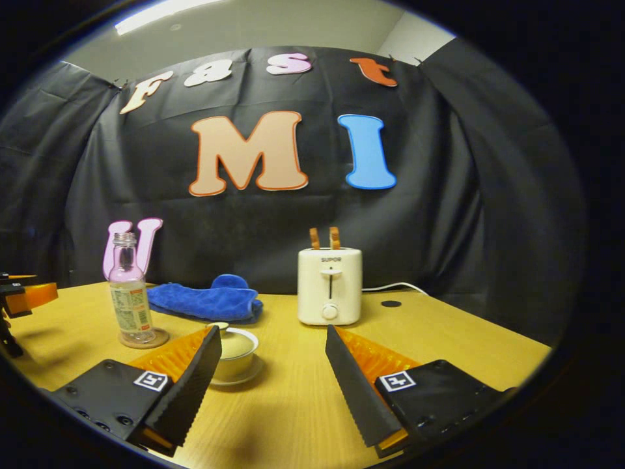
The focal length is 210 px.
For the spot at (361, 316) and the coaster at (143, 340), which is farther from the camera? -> The spot at (361, 316).
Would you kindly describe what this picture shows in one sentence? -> A robot gripper faces a wooden table holding a clear bottle, a folded blue cloth, a small white cup and a white toaster, with colourful letters on a black curtain behind.
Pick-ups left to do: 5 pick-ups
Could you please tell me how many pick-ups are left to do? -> 5 pick-ups
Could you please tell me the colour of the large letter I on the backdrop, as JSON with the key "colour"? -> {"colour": "blue"}
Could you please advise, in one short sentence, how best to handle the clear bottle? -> Grip it gently around the body and keep it upright.
